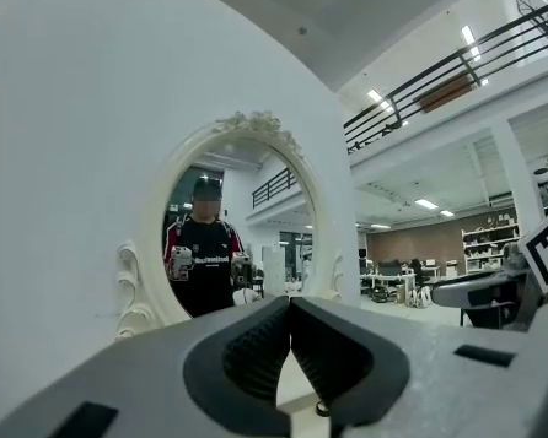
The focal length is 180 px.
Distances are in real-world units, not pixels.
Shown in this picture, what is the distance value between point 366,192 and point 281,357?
3.789 m

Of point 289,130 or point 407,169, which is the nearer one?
point 289,130

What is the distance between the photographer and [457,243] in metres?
4.154

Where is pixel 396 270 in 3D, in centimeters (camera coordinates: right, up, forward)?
(350.1, -153.7, 466.0)

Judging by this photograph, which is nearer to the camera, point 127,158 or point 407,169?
point 127,158

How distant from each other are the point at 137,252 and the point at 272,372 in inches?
14.60

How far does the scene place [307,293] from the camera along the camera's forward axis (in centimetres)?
54.0

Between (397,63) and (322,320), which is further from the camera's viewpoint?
(397,63)

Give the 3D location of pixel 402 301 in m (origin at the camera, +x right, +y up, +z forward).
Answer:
(3.401, -2.265, 4.139)

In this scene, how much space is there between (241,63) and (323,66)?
14.549ft

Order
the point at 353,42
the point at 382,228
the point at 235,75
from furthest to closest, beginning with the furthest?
the point at 382,228
the point at 353,42
the point at 235,75

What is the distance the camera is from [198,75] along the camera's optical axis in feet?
1.472

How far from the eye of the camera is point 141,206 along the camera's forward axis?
353 mm

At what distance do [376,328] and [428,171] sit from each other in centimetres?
367.5

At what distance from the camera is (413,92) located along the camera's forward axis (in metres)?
2.087

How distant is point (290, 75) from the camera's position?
0.699 metres

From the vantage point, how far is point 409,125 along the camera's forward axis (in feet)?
6.402

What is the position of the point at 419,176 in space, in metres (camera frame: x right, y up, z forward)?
(2.712, 0.782, 2.836)

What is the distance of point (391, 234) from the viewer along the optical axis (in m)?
5.316

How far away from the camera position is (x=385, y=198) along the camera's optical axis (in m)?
3.682

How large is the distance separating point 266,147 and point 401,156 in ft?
8.152

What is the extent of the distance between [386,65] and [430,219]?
4.682 m

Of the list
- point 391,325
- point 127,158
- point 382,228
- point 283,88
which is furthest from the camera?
point 382,228
